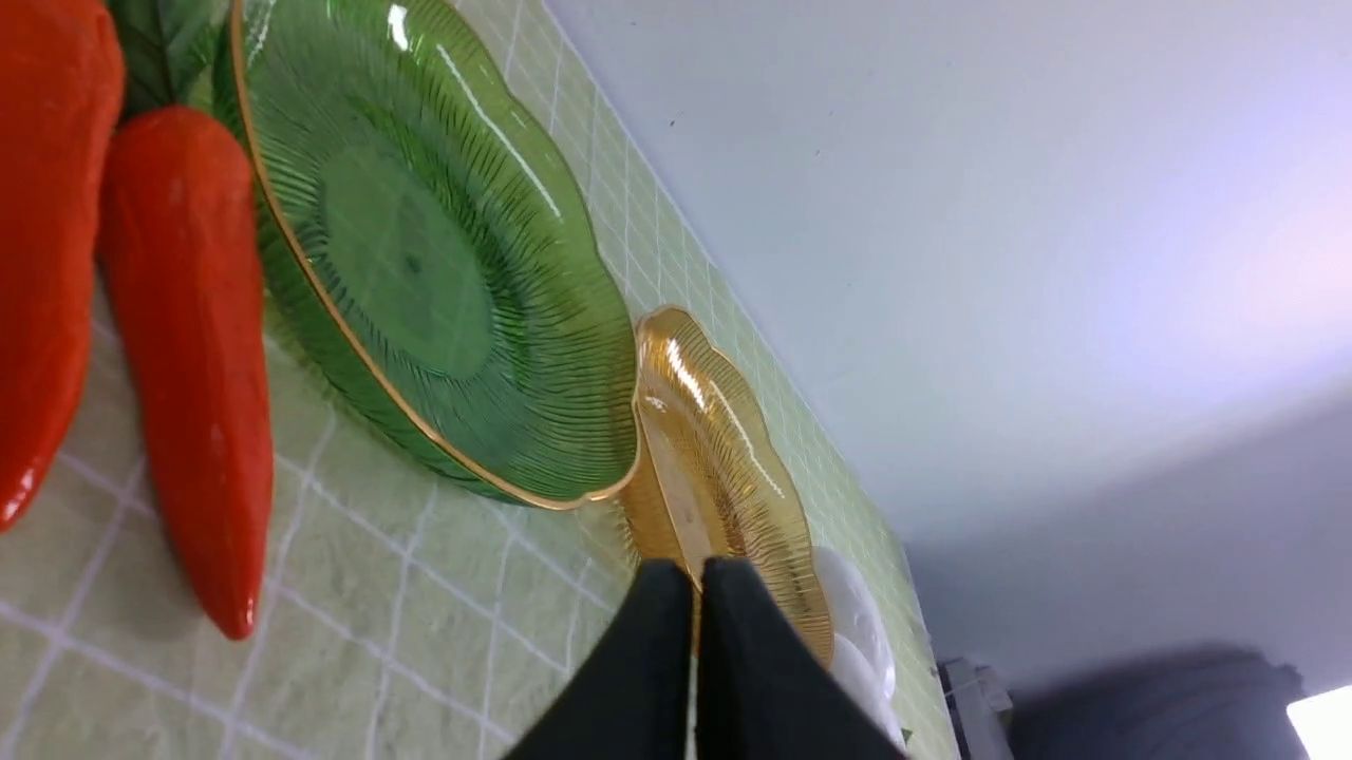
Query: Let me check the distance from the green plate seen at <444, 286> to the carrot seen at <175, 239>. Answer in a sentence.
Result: My estimate is 6.8 inches.
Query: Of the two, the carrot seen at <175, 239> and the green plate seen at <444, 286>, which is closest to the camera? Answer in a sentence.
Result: The nearer one is the carrot.
